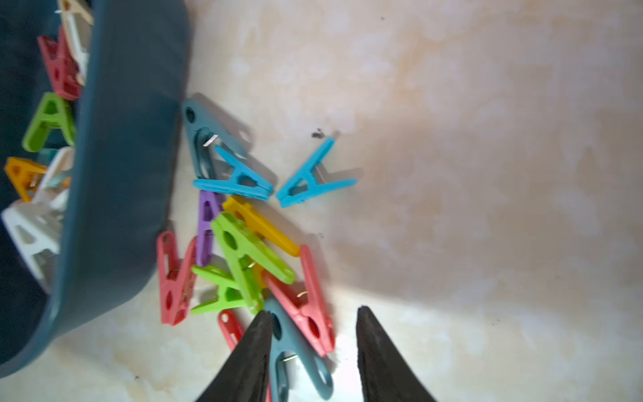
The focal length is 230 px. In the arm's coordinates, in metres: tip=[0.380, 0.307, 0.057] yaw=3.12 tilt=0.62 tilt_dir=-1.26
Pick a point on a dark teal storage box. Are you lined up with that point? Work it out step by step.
Dark teal storage box: at (128, 166)
Going straight down, the gripper lands at: (333, 294)
Offset right in the picture ≈ -0.102 m
Offset up in the picture ≈ 0.068 m
Picture right, in the arm's axes = (cos(yaw), sin(yaw)) = (cos(3.12), sin(3.12)) = (-1.000, 0.022)
Picture up, in the arm's axes = (-sin(yaw), cos(yaw)) = (-0.022, -1.000)
Move = offset right · picture right + offset up · picture up = -0.102 · (-1.000, 0.022) + 0.068 · (-0.022, -1.000) = (0.101, -0.070) m
New position = tip + move = (0.380, 0.307) + (0.101, -0.070) = (0.481, 0.237) m
Distance to move = √(0.101² + (-0.070)²) = 0.123 m
Lined up (within 0.02 m)? 0.123 ≥ 0.02, so no
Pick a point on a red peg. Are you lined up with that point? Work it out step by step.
Red peg: at (311, 313)
Going straight down, the gripper lands at: (333, 294)
Offset right in the picture ≈ -0.011 m
Offset up in the picture ≈ -0.007 m
Picture right, in the arm's axes = (cos(yaw), sin(yaw)) = (cos(3.12), sin(3.12)) = (-1.000, 0.022)
Picture up, in the arm's axes = (-sin(yaw), cos(yaw)) = (-0.022, -1.000)
Move = offset right · picture right + offset up · picture up = -0.011 · (-1.000, 0.022) + (-0.007) · (-0.022, -1.000) = (0.011, 0.007) m
New position = tip + move = (0.380, 0.307) + (0.011, 0.007) = (0.391, 0.314) m
Distance to move = √(0.011² + 0.007²) = 0.013 m
Lined up (within 0.02 m)? 0.013 < 0.02, so yes
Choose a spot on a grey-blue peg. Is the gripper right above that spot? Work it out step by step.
Grey-blue peg: at (295, 351)
Going straight down, the gripper lands at: (333, 294)
Offset right in the picture ≈ -0.020 m
Offset up in the picture ≈ -0.027 m
Picture right, in the arm's axes = (cos(yaw), sin(yaw)) = (cos(3.12), sin(3.12)) = (-1.000, 0.022)
Picture up, in the arm's axes = (-sin(yaw), cos(yaw)) = (-0.022, -1.000)
Move = offset right · picture right + offset up · picture up = -0.020 · (-1.000, 0.022) + (-0.027) · (-0.022, -1.000) = (0.021, 0.027) m
New position = tip + move = (0.380, 0.307) + (0.021, 0.027) = (0.401, 0.334) m
Distance to move = √(0.021² + 0.027²) = 0.034 m
Lined up (within 0.02 m)? 0.034 ≥ 0.02, so no
